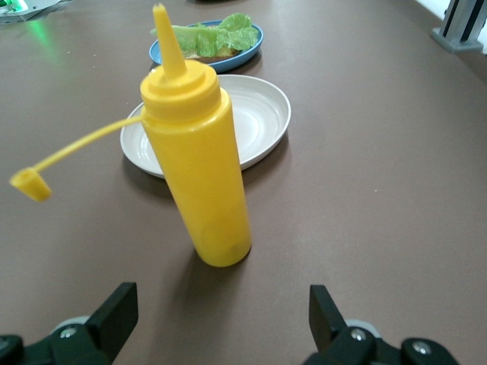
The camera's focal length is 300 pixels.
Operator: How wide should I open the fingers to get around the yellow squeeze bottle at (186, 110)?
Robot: approximately 44 millimeters
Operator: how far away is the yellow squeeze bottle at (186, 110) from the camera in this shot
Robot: approximately 134 millimeters
